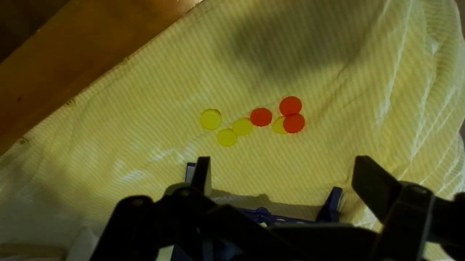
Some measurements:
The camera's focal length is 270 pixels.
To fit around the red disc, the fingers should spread three centimetres.
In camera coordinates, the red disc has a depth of thirty-nine centimetres.
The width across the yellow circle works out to three centimetres.
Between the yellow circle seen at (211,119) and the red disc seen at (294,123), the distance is twelve centimetres.
